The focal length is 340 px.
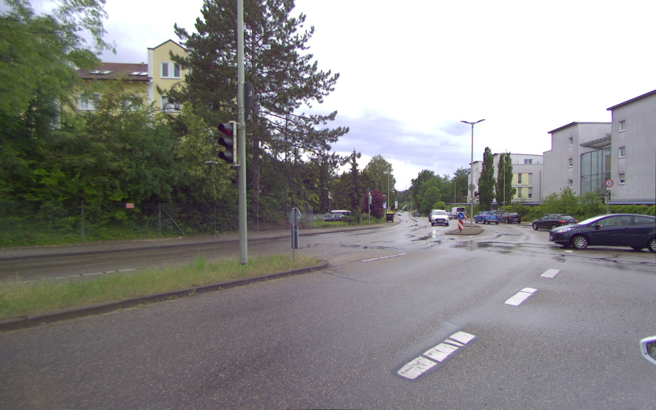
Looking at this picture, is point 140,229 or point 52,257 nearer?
point 52,257

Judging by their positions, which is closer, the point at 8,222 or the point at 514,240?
the point at 8,222

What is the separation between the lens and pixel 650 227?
12.9m

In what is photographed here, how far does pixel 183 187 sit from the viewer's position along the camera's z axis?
17.7 m

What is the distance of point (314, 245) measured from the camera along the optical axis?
48.8 feet

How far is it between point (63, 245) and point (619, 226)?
21.8 metres

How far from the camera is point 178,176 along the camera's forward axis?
16.5 meters

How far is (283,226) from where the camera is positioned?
22.9 metres

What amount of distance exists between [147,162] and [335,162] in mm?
10262

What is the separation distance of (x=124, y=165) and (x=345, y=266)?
11.3m

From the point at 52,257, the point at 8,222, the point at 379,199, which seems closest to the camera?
the point at 52,257

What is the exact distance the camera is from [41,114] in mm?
12575

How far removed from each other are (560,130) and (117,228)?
174ft

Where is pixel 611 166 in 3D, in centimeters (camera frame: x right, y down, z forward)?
(3169, -448, 3793)

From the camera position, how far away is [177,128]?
2234cm

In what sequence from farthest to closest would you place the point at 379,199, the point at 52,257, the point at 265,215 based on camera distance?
1. the point at 379,199
2. the point at 265,215
3. the point at 52,257

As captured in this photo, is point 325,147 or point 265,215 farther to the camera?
point 265,215

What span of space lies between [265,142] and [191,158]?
13.5 feet

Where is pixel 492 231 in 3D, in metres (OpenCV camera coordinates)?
(12.41, 1.75, 25.84)

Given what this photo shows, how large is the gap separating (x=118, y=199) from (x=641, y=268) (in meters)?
18.5

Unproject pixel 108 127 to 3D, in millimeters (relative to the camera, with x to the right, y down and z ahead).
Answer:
(-10204, -3546, 15470)

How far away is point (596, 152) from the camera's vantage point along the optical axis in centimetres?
4434

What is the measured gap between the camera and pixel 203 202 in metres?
17.0
